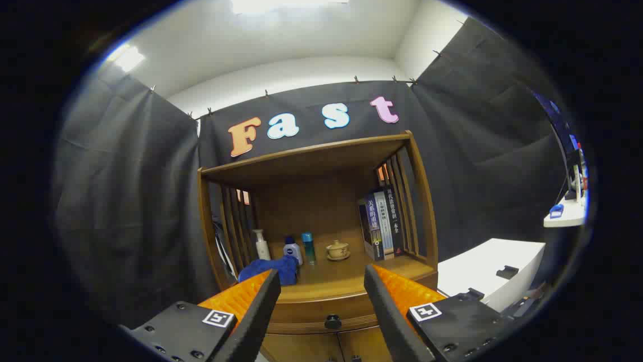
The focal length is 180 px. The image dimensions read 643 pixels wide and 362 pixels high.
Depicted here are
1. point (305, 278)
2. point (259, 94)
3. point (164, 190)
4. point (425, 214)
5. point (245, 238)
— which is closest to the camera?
point (425, 214)

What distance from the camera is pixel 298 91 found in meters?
1.585

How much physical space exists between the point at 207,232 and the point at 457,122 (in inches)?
68.81

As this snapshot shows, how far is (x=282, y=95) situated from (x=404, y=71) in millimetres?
1729

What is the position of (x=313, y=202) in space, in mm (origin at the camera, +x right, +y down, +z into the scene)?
(-36, 105, 777)

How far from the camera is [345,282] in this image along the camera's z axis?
425mm

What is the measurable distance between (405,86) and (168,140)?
2.264 m

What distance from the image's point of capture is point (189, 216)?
40.70 inches

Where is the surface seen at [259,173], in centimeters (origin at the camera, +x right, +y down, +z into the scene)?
(-18.6, -2.9, 53.5)

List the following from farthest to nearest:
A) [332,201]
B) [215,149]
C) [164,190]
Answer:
1. [215,149]
2. [164,190]
3. [332,201]

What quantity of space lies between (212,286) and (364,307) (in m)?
1.171

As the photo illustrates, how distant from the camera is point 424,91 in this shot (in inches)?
56.42

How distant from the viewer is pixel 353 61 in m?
1.998

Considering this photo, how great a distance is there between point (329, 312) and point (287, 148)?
1.280 meters

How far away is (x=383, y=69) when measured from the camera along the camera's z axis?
1.918m

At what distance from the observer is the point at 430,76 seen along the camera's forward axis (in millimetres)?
1262

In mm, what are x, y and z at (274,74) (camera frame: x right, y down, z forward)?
(-580, -1574, 1929)

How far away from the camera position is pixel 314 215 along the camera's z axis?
76.6 cm

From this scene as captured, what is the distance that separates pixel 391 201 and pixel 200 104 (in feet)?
8.435

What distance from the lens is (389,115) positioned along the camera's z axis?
143.5cm

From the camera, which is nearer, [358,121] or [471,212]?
[471,212]

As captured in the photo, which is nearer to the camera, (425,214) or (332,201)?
(425,214)

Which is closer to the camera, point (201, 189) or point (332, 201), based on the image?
point (201, 189)
